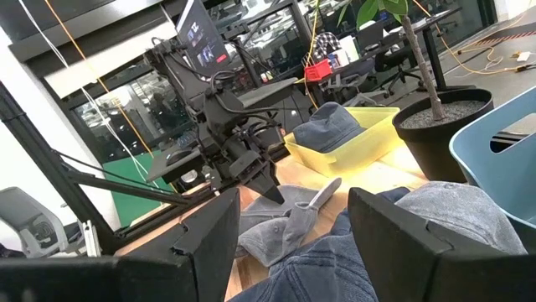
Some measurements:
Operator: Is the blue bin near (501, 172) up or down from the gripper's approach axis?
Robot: Down
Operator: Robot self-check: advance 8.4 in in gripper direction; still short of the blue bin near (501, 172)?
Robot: Nope
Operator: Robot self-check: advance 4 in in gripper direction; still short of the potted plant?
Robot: Yep
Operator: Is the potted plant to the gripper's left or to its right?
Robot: Right
